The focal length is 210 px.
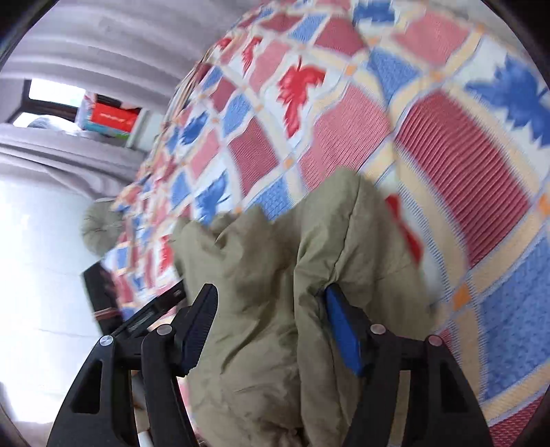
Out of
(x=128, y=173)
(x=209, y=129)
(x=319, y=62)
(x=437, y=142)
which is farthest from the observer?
(x=128, y=173)

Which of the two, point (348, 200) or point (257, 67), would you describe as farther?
point (257, 67)

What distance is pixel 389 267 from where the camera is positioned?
0.142 m

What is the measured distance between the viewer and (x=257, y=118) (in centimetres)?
38.4

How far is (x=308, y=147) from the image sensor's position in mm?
274

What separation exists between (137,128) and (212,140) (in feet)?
3.056

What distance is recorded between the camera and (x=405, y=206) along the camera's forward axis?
162 mm

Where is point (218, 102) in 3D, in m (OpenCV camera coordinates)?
(-0.145, -0.383, 0.510)

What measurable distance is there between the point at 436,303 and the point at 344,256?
101 mm

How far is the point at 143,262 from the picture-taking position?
0.761 metres

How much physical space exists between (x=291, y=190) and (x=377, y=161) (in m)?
0.133

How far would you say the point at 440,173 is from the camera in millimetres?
134

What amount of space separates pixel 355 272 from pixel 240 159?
1.140 ft

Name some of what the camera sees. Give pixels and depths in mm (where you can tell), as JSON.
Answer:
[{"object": "quilt", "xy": [430, 103]}, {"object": "red box", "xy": [112, 119], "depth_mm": 905}, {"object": "crumpled jacket", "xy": [268, 275]}, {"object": "round beige cushion", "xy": [100, 225], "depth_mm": 1000}]

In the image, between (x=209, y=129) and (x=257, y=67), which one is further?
(x=209, y=129)

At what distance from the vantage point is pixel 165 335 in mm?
70

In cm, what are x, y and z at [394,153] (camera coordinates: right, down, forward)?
(12.2, -8.0, 17.0)

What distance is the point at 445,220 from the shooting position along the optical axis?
12.7cm
